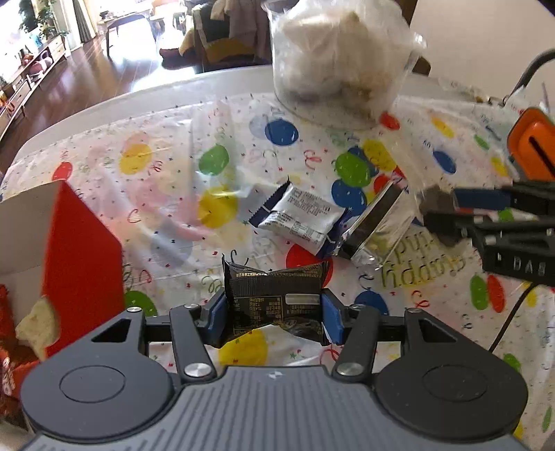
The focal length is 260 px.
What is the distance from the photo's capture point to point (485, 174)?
0.323m

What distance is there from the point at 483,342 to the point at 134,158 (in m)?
0.470

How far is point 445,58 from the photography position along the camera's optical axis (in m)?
0.668

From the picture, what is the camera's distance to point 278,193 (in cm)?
25.4

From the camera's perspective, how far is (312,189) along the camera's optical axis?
275 millimetres

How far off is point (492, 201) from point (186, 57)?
2.027 metres

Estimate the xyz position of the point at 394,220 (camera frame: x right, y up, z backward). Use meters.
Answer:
(0.120, 0.011, -0.240)

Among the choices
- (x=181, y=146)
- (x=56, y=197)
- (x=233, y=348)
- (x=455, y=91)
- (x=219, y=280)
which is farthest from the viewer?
(x=455, y=91)

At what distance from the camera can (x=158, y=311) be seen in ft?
0.670

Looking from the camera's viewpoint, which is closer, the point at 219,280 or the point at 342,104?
the point at 219,280

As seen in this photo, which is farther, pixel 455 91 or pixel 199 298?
pixel 455 91

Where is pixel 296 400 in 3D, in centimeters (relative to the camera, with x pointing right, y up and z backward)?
(0.5, -3.7, -4.8)

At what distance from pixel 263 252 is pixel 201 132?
18.6 cm

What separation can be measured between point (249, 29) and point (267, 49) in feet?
0.635

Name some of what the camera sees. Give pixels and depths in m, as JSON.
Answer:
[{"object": "white-and-navy snack packet", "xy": [302, 219], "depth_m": 0.238}, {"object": "balloon-print tablecloth", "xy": [156, 194], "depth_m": 0.262}, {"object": "black snack packet", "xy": [274, 302], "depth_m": 0.139}, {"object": "silver foil packet", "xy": [376, 222], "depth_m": 0.238}, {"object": "red box", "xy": [82, 250], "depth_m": 0.150}]

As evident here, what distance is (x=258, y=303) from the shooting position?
0.457ft

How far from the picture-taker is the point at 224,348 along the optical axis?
193mm

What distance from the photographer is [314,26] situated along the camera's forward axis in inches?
8.41
